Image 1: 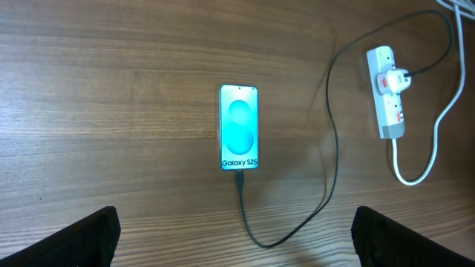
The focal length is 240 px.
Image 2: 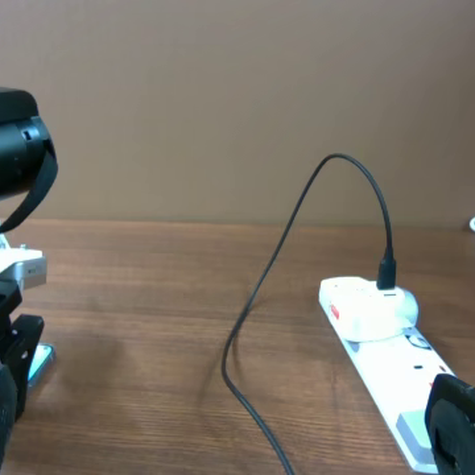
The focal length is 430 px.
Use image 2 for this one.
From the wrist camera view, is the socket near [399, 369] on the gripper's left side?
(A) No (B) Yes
(A)

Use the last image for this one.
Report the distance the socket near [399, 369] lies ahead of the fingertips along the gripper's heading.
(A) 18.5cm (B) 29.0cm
(A)

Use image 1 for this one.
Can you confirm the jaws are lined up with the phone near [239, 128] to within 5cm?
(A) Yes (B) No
(B)

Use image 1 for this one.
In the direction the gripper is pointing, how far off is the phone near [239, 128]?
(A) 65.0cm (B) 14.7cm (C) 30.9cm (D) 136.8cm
(C)

